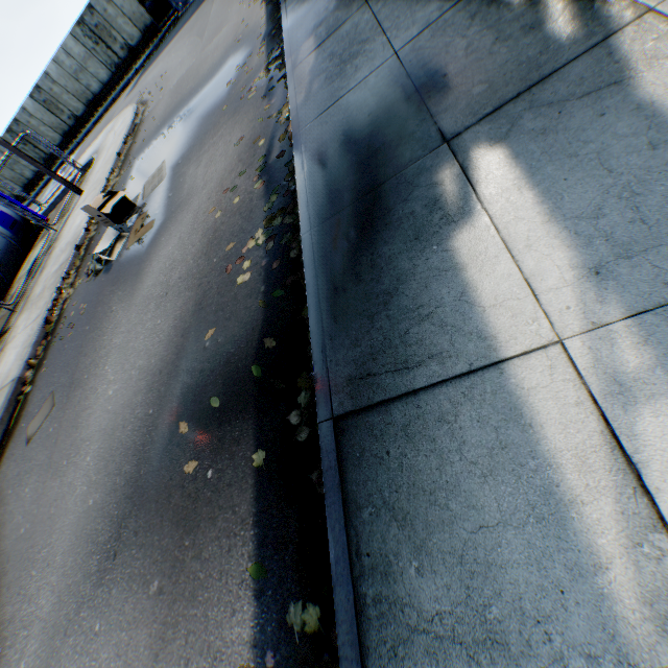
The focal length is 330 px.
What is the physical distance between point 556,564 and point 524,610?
8.7 inches

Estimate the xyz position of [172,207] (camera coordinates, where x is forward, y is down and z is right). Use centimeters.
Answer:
(653, -248, -315)

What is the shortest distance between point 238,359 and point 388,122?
8.94 feet

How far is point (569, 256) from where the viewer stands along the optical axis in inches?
69.4

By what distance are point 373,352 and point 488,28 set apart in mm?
3081

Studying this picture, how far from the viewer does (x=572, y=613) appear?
48.8 inches

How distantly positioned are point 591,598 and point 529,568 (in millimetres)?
199

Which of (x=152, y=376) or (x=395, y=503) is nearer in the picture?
(x=395, y=503)

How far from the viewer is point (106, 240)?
7.39 m

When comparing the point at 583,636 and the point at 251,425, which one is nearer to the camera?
the point at 583,636

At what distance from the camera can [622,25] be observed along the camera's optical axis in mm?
2160

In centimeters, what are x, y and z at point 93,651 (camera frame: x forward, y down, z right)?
(283, 269, -204)

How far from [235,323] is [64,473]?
335 cm

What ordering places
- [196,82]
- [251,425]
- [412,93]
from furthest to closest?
[196,82] > [412,93] > [251,425]

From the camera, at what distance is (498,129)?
239cm

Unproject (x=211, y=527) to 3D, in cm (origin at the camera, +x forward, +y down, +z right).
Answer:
(266, 154, -98)

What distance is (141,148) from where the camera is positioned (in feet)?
35.5

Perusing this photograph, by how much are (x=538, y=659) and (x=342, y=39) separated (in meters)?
6.35

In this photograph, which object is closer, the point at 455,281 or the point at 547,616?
the point at 547,616

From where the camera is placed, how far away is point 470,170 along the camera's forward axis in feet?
7.82

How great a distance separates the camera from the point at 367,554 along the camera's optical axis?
1.72 meters

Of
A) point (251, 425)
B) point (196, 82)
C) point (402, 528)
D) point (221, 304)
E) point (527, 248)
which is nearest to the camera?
point (402, 528)

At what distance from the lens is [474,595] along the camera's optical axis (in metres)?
1.42
